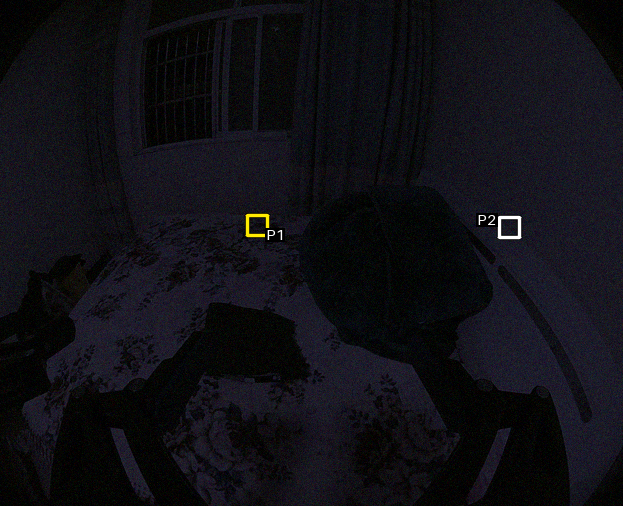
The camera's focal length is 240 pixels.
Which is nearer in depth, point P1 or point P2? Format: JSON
{"estimate": "point P2"}
